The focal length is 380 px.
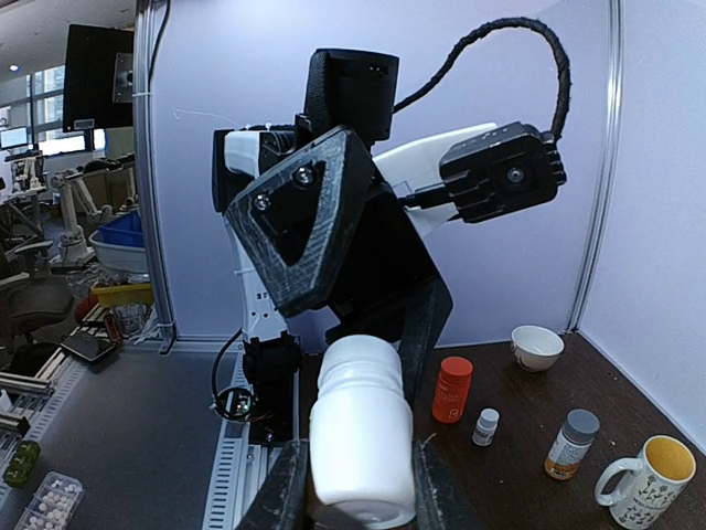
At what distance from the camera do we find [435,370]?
0.724 meters

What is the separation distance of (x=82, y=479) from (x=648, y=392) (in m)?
1.064

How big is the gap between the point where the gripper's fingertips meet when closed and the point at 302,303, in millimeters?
48

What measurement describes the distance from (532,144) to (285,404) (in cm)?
57.3

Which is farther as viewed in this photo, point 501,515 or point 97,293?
point 97,293

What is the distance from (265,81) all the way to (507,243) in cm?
61.0

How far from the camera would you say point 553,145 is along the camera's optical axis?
0.451 feet

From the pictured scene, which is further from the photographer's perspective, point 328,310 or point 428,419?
point 328,310

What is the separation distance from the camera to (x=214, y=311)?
75.6cm

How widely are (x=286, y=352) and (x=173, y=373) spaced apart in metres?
0.293

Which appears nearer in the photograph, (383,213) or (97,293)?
(383,213)

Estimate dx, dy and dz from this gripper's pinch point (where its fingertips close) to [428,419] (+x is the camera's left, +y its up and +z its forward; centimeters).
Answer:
(-11.8, -21.1, 50.0)

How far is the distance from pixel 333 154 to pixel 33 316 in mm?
1944

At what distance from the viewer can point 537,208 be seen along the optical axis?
0.779m

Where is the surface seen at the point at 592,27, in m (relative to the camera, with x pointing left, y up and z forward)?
(-0.550, 0.550, 0.637)

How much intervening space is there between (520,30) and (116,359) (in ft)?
3.619

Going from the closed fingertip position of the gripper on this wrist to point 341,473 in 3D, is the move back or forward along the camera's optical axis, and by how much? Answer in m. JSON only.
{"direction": "back", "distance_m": 0.019}

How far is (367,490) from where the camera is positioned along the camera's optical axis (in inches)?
2.74

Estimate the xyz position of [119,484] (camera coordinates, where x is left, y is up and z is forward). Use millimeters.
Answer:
(345, -321, 399)

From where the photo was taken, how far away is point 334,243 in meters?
0.116

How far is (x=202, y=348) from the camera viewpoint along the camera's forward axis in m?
0.744

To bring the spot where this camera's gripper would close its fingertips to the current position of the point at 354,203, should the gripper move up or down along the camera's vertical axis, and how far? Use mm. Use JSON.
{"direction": "up", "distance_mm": 75}

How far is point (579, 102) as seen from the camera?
701 millimetres

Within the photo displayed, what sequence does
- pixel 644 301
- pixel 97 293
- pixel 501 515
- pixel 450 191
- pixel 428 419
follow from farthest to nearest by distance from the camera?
pixel 97 293, pixel 644 301, pixel 428 419, pixel 501 515, pixel 450 191

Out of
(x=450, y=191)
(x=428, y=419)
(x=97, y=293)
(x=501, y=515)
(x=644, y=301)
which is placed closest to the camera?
(x=450, y=191)

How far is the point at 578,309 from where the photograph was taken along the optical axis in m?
0.876

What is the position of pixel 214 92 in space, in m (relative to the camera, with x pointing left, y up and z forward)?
(0.264, 0.311, 0.605)
